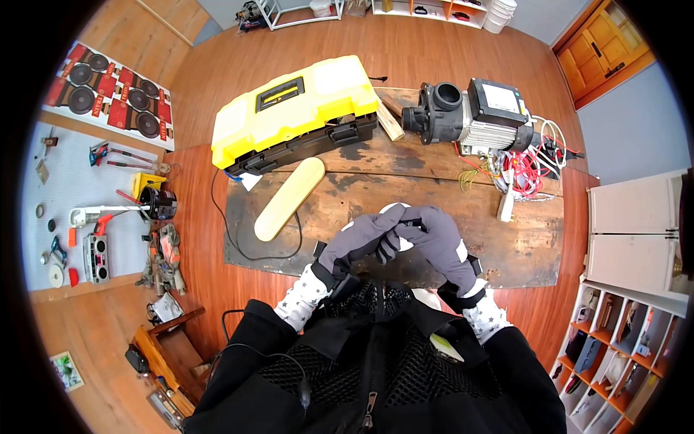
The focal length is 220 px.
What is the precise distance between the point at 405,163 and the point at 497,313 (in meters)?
0.45

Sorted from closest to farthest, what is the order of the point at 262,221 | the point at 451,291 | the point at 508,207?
the point at 451,291
the point at 508,207
the point at 262,221

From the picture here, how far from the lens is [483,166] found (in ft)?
1.85

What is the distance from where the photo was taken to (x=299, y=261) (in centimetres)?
61.8

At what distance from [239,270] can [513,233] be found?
168.6 centimetres

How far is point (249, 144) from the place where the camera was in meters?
0.41

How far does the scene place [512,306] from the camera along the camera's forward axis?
1314 millimetres

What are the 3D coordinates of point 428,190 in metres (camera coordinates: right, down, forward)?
(0.191, -0.093, 0.591)

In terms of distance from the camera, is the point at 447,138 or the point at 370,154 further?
the point at 370,154

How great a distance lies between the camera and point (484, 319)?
0.32 m

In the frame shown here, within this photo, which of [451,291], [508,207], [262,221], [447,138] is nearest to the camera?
[451,291]

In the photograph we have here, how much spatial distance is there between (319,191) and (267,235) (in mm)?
202

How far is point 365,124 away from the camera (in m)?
0.46

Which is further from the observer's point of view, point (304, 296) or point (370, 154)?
point (370, 154)

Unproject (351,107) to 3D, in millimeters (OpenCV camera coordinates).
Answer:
(-15, -231, 398)

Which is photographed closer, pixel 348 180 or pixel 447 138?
pixel 447 138

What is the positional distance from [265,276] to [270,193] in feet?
3.42

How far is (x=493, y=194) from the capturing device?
0.57 meters

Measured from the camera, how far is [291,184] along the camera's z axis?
1.997 ft

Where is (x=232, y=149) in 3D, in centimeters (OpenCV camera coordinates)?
(-28.4, -16.7, 41.9)

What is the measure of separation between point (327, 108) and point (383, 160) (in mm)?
254

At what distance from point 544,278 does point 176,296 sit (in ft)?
8.65

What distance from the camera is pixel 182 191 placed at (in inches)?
60.80
